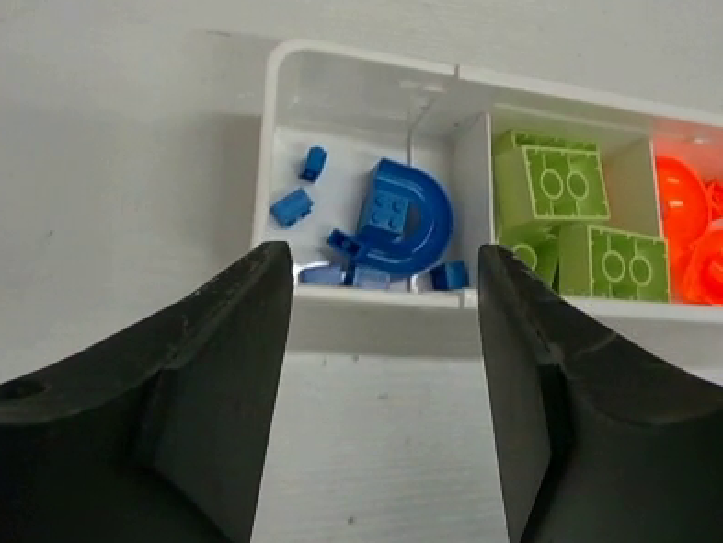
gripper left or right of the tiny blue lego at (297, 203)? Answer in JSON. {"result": "right"}
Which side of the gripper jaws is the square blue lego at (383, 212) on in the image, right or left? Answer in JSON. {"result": "left"}
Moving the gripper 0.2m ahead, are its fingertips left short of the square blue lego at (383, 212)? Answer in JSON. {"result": false}
